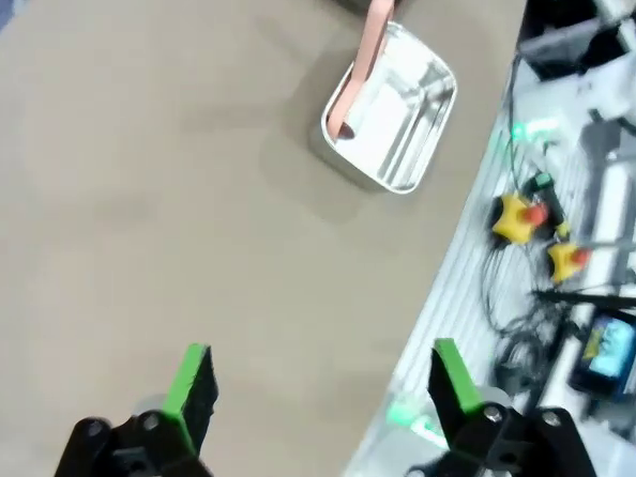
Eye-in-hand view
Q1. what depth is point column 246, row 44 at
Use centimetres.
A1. 38.1 centimetres

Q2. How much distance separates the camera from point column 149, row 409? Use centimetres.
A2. 9.5 centimetres

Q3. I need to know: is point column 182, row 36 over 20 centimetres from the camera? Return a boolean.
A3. true

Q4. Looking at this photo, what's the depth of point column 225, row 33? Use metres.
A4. 0.371 metres

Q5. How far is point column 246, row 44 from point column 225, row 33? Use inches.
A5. 1.0 inches

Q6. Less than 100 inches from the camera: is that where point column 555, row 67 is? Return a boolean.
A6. true

